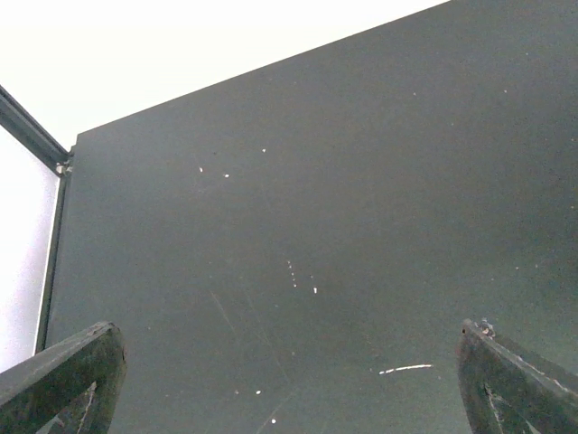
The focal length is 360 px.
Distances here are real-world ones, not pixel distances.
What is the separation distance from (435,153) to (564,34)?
272mm

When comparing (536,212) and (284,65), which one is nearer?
(536,212)

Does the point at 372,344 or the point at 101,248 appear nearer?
the point at 372,344

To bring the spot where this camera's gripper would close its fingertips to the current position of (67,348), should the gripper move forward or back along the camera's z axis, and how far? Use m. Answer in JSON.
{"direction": "back", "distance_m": 0.019}

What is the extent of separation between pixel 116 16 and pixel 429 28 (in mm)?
449

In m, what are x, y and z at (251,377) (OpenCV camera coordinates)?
(-0.033, 0.136, 0.306)

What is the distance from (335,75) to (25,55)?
1.382 ft

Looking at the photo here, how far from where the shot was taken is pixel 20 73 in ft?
1.581

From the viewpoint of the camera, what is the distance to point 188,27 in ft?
1.636

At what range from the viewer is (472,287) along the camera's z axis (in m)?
0.310

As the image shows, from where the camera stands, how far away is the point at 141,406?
0.311 metres

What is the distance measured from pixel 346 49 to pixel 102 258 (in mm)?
458

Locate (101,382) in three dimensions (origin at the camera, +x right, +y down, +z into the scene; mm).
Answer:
(-45, 39, 84)

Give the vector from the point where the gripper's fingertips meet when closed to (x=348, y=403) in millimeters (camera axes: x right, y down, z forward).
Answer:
(46, 112, 184)

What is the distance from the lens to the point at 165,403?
30.8 centimetres

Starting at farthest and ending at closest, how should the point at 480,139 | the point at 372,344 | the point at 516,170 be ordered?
the point at 480,139 > the point at 516,170 > the point at 372,344

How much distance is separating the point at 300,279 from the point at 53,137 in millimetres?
482

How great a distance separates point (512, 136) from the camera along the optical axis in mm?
392

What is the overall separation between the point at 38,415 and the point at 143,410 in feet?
0.951

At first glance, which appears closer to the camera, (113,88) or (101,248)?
(101,248)

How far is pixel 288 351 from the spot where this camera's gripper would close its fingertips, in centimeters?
23.1

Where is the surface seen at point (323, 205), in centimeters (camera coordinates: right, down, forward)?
(3.7, -1.6, 39.2)

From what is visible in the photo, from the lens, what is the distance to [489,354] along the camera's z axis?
0.258 feet

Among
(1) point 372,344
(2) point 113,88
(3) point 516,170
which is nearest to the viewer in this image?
(1) point 372,344

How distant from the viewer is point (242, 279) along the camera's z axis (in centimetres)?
36.1

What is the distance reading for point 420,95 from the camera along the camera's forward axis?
0.460 meters

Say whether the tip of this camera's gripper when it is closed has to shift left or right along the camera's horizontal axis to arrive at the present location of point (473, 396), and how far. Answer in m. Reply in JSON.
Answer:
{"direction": "right", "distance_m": 0.045}
